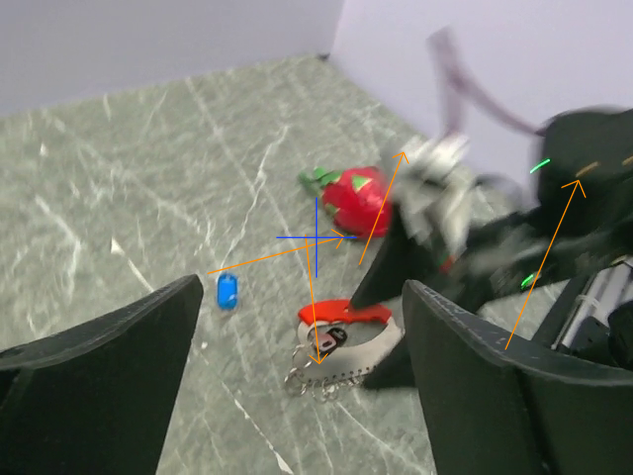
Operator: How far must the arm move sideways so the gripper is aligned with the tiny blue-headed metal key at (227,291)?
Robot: 9.7 cm to the left.
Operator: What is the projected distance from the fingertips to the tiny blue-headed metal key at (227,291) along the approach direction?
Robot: 15.6 cm.
